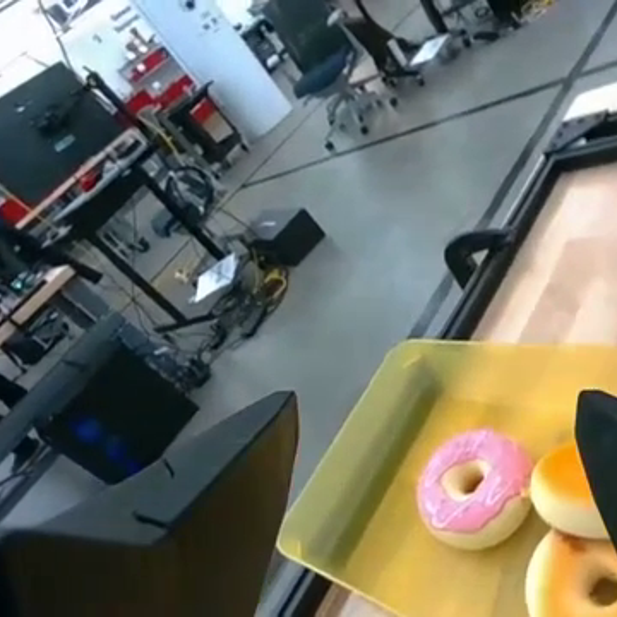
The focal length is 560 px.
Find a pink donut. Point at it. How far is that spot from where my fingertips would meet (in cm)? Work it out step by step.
Where the fingertips would meet: pixel (440, 411), depth ~ 11.0 cm
Pink donut: pixel (473, 482), depth ~ 38.0 cm
Forward = object depth - fingertip depth = 38.0 - 11.0 = 27.0 cm
Right of the fingertips ~ 4.8 cm
Down from the fingertips ~ 9.6 cm
Total distance = sqrt(forward**2 + right**2 + down**2) = sqrt(27.0**2 + 4.8**2 + 9.6**2) = 29.1 cm
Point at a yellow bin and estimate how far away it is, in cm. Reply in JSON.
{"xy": [449, 388], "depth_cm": 46.4}
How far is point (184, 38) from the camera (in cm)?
574.0
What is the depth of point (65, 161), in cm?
284.5
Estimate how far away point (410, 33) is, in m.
5.079
